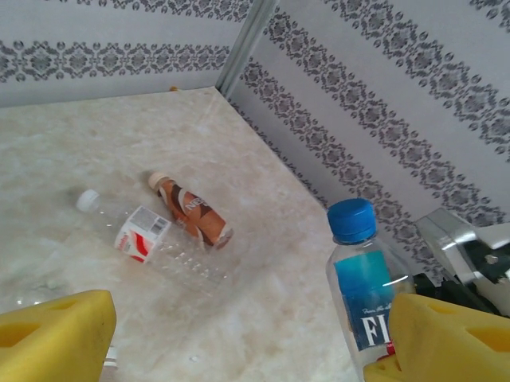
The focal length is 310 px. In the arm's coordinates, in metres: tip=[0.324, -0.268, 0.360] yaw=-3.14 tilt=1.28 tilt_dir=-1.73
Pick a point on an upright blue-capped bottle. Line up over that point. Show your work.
Upright blue-capped bottle: at (362, 295)
Where the gripper would land: below the picture
Gap right in the picture ≈ 0.125 m
Gap up in the picture ≈ 0.063 m
Picture right, in the arm's axes = (cos(yaw), sin(yaw)) = (cos(-3.14), sin(-3.14)) = (-1.000, -0.002)
Picture up, in the arm's axes = (-sin(yaw), cos(yaw)) = (0.002, -1.000)
Move = gap right × picture right + gap up × picture up = 0.125 × (-1.000, -0.002) + 0.063 × (0.002, -1.000) = (-0.125, -0.063) m
New position = tip + move = (0.324, -0.268) + (-0.125, -0.063) = (0.199, -0.331) m
Distance to move = √((-0.125)² + (-0.063)²) = 0.140 m
Lined up to begin with (within 0.02 m)? 0.140 ≥ 0.02, so no
